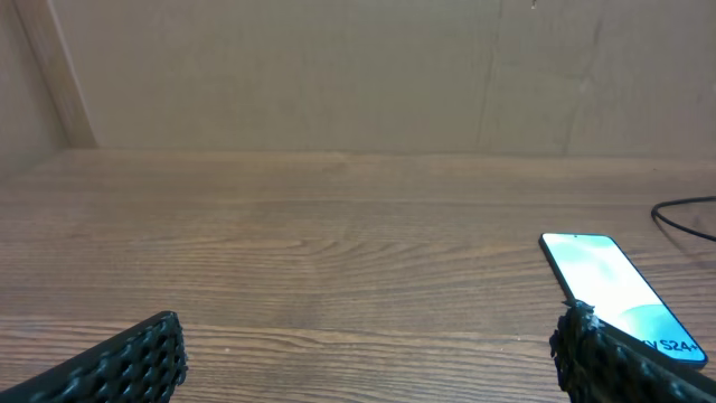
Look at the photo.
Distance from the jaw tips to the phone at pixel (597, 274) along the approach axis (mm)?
It's 207 millimetres.
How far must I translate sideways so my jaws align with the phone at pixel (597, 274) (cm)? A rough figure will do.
Around 23 centimetres right.
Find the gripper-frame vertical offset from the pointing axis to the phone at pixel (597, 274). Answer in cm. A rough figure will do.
Move the gripper 14 centimetres down.
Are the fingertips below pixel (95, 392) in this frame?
No.
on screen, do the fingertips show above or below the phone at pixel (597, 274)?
In the image, the fingertips are below the phone at pixel (597, 274).
